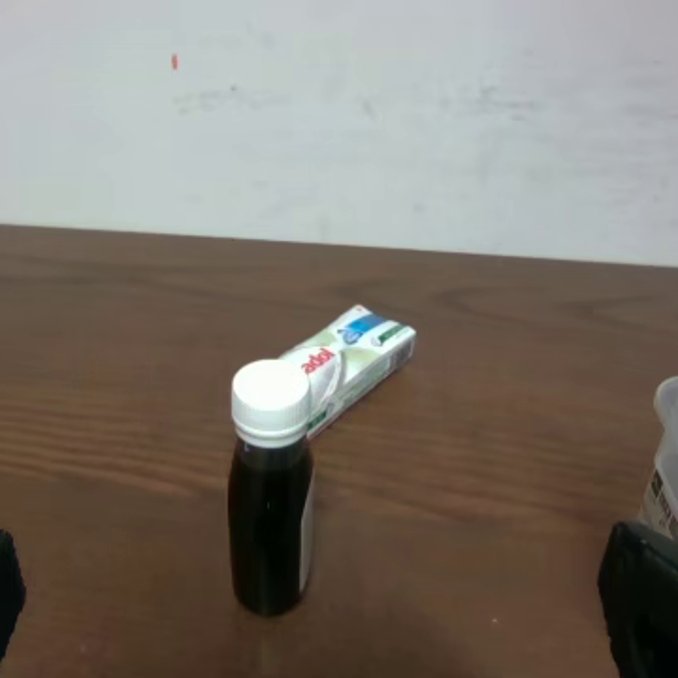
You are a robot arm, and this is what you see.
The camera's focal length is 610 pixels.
1. Is the white cap at [268, 383] narrow enough to fit between the fingers when they open to 67mm? Write 1 for yes and 0 for no.
1
2. which direction in depth does the dark bottle travel to get to the white carton at [360, 349]: farther from the camera or closer to it?
Farther.
3. Is the dark bottle narrow enough to be grasped by fingers that can open only to 20mm? Write 1 for yes and 0 for no.
0
4. If the robot picked up the white cap at [268, 383] and set it down at the white carton at [360, 349], would the object move farther from the camera or closer to the camera?
Farther.
5. To reach the dark bottle in this image, which way should the white carton at [360, 349] go vertically?
Down.
